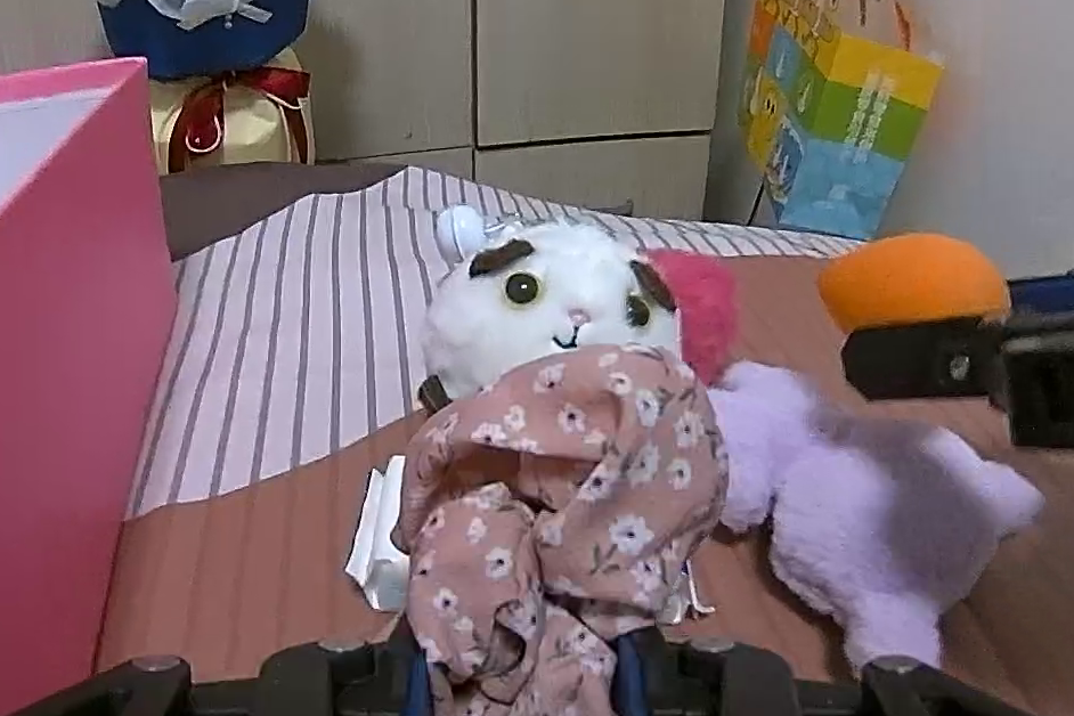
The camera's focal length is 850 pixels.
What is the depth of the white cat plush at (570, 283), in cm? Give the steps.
Real size ~ 6.5 cm
Endpoints: (426, 316), (650, 265)
Apparent size = sqrt((650 - 426)**2 + (316 - 265)**2) = 230 px
Distance from the camera = focal length * real size / apparent size = 850 * 6.5 / 230 = 24.0 cm
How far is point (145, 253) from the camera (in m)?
0.28
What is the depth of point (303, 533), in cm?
23.3
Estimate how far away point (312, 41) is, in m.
0.90
